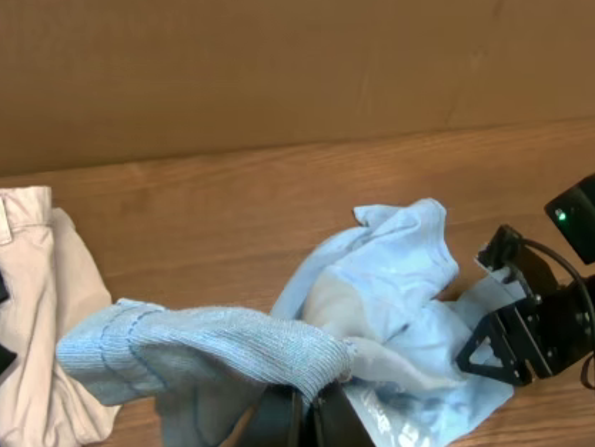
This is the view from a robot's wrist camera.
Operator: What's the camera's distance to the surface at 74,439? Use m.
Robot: ~0.426 metres
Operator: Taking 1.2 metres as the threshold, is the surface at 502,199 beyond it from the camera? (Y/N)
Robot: N
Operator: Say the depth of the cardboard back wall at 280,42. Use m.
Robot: ~0.506 metres
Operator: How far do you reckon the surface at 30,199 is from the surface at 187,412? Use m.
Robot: ~0.427 metres
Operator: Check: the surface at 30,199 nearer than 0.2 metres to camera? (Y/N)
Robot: N
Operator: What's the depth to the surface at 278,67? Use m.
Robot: ~0.537 metres
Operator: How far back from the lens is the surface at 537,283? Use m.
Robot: ~0.413 metres
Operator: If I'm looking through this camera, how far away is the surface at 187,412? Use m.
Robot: ~0.115 metres
